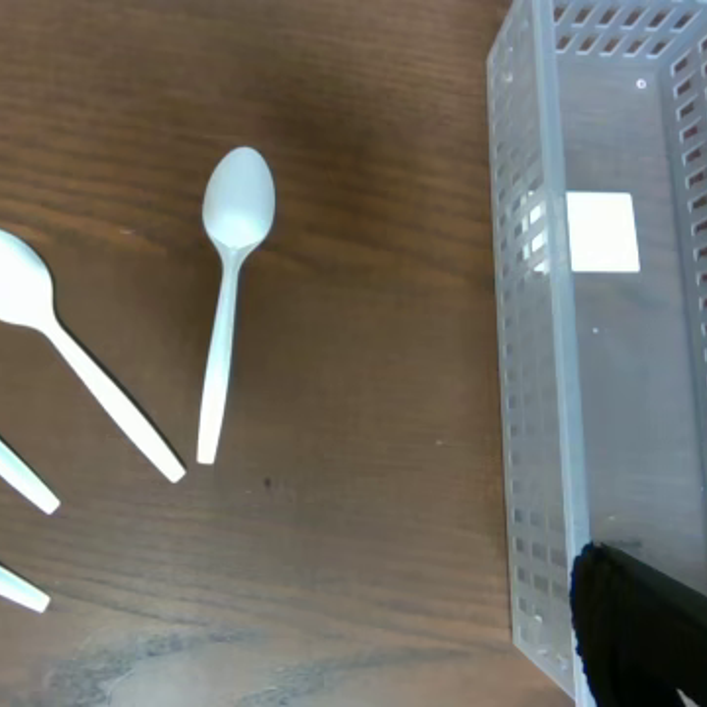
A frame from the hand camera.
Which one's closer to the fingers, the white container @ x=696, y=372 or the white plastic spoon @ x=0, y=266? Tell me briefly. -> Closest is the white plastic spoon.
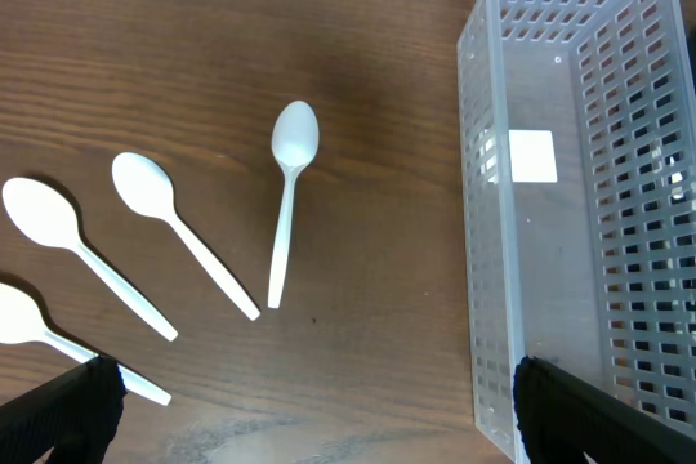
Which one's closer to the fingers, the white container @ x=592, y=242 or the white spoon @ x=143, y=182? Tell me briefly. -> Closest is the white spoon.
